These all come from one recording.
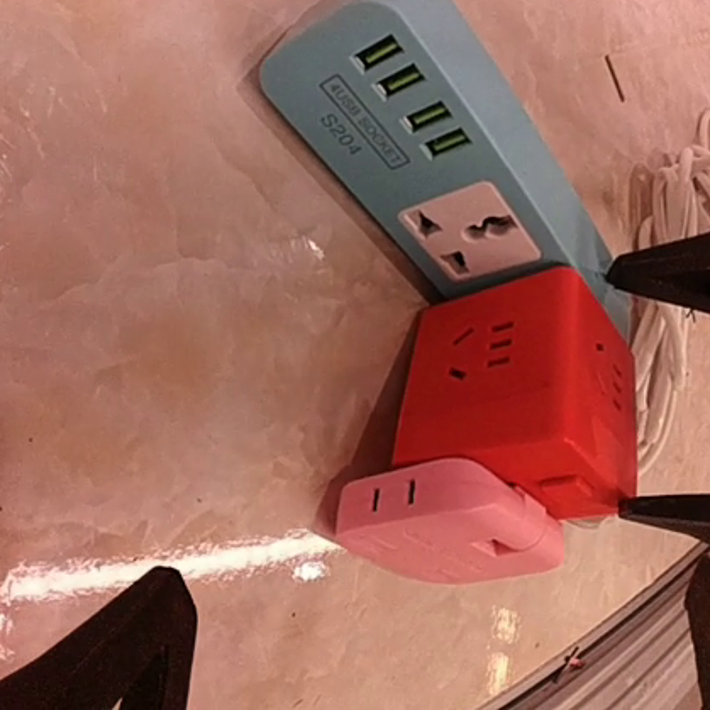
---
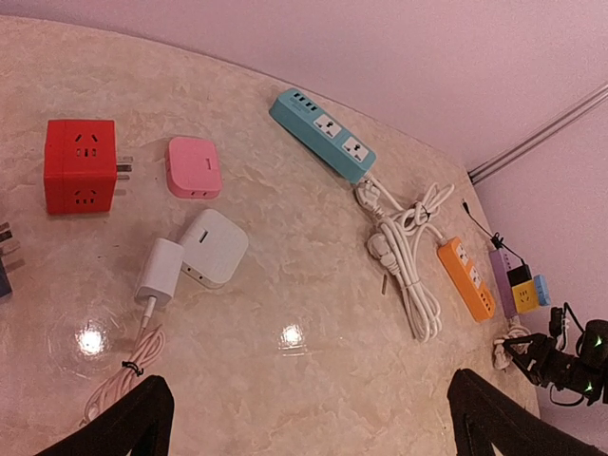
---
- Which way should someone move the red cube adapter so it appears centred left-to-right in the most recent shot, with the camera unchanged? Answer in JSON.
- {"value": "right"}
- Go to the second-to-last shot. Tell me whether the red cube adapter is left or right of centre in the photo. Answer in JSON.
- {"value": "right"}
